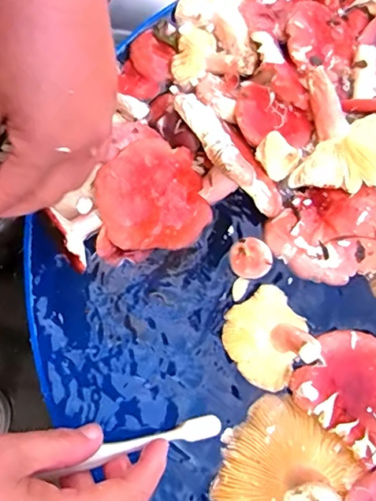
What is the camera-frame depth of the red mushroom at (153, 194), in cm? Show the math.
Opposite edges: (95, 205), (209, 205)
Physical size parallel to the image plane ≈ 8.6 cm
Size in pixels = 209 - 95 = 114 px
Focal length ≈ 500 px
Depth = focal length × physical size / size in pixels = 500 × 8.6 / 114 = 37.7 cm
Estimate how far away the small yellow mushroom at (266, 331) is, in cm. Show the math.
Opposite edges: (229, 308), (287, 384)
Physical size parallel to the image plane ≈ 6.5 cm
Size in pixels = √((287 - 229)² + (384 - 308)²) = 96 px
Depth = focal length × physical size / size in pixels = 500 × 6.5 / 96 = 33.9 cm
